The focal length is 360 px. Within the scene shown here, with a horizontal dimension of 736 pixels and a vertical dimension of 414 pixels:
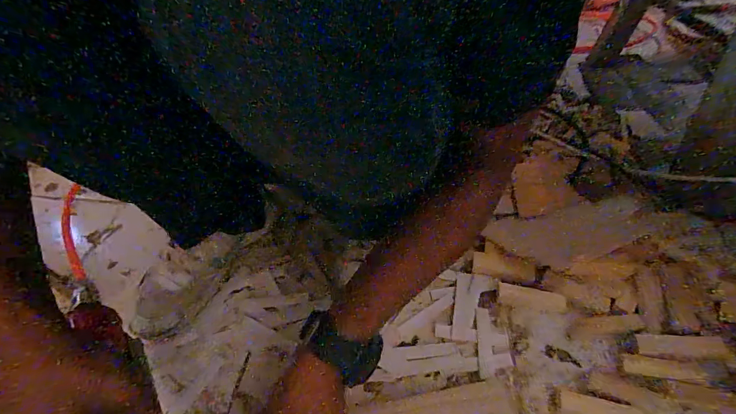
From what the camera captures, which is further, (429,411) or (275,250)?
(275,250)

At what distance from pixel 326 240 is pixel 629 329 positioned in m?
0.303

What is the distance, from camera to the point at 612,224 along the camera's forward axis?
0.300 metres

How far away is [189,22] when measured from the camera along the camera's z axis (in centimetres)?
34.9

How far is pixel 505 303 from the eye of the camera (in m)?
0.424

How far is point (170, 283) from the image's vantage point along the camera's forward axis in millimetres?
435

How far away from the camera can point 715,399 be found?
23.5 centimetres

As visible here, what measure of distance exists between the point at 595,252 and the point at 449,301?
0.566 feet

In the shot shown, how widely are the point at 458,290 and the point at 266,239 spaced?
0.247 metres

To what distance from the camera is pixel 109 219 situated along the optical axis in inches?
21.13

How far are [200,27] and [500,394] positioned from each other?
0.478 m

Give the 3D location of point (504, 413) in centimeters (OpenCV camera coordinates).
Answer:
(13.7, 20.8, 36.1)

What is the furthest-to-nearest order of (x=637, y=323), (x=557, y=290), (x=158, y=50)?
(x=557, y=290) > (x=158, y=50) > (x=637, y=323)

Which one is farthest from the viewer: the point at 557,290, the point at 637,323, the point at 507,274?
the point at 507,274

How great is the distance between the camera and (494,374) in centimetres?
38.5

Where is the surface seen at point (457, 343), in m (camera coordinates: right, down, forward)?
(0.103, 0.156, 0.411)

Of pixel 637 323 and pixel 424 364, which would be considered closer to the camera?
pixel 637 323

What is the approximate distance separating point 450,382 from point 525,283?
0.139 metres

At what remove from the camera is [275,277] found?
442 millimetres

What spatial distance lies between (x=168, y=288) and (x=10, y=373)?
0.197 m

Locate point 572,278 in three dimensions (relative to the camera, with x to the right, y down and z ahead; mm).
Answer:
(207, 73, 365)

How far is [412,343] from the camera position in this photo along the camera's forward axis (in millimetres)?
419

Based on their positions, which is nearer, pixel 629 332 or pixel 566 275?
pixel 629 332
